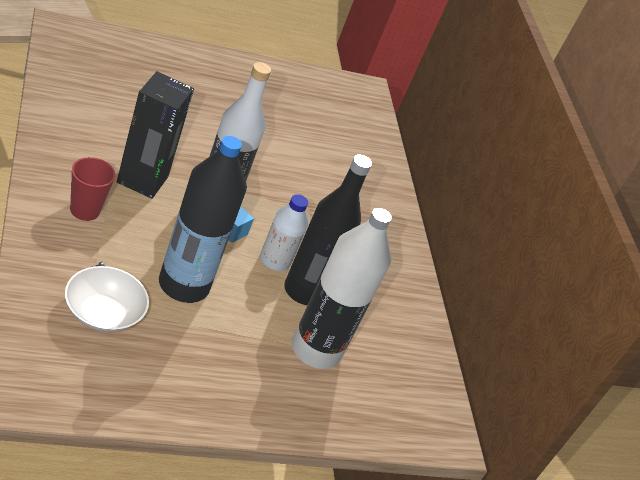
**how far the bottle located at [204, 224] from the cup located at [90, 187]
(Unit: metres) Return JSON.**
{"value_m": 0.24}

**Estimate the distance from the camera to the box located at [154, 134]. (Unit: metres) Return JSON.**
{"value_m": 1.79}

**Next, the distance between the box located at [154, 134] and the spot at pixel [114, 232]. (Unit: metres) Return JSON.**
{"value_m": 0.18}

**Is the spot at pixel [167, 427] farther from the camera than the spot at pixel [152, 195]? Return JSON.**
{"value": false}

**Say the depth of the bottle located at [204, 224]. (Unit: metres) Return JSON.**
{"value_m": 1.61}

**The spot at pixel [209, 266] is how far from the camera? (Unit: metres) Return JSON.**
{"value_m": 1.68}

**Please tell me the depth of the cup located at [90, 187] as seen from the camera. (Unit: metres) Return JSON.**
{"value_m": 1.72}

